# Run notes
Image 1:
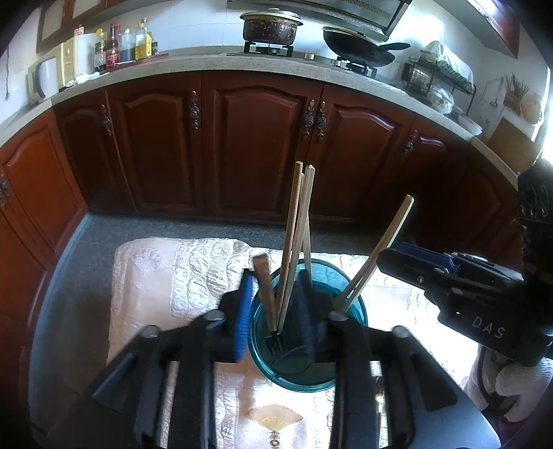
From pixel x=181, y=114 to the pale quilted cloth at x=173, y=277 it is 62 centimetres.
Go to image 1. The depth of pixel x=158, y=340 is 6 centimetres.
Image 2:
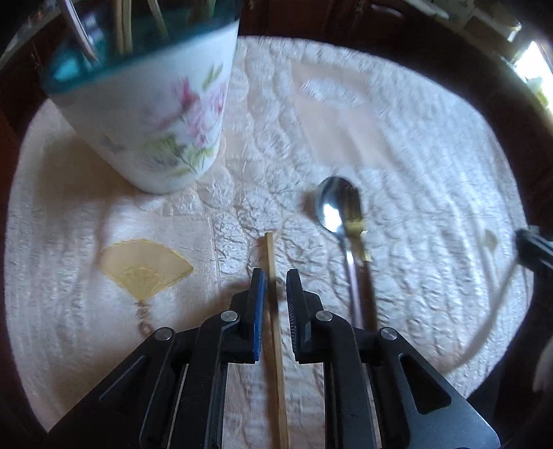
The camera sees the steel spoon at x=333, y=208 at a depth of 15 centimetres.
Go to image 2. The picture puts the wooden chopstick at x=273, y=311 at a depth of 12 centimetres.
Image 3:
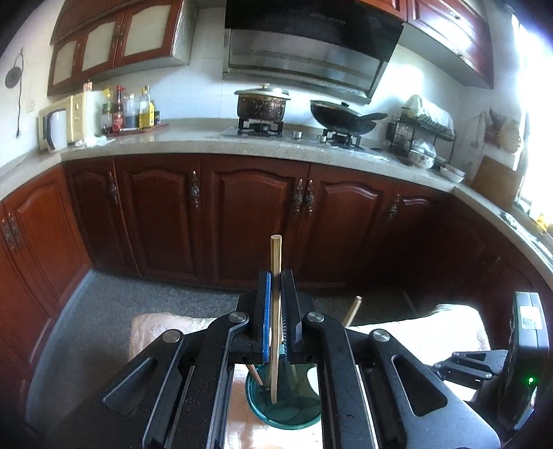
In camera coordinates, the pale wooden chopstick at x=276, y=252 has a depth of 12 centimetres.
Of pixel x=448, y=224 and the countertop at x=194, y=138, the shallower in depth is the countertop at x=194, y=138.
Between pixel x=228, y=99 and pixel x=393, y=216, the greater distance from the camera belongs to pixel x=228, y=99.
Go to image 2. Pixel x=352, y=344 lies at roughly 6 centimetres from the camera.
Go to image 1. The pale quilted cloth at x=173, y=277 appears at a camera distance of 27 centimetres.
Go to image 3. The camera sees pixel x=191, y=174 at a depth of 74 centimetres.
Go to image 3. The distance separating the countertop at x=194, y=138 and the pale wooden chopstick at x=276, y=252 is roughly 72 centimetres.
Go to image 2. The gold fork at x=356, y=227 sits 15 centimetres from the camera.
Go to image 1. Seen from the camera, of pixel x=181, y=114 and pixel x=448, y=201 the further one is pixel x=448, y=201.
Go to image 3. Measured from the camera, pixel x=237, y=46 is 81 centimetres away.
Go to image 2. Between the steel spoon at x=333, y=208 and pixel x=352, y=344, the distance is 10 centimetres.
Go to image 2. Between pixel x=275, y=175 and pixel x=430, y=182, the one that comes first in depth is pixel x=275, y=175.
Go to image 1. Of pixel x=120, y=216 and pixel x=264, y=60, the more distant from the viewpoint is pixel x=120, y=216.
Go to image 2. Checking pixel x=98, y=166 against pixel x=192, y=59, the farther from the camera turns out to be pixel x=98, y=166.
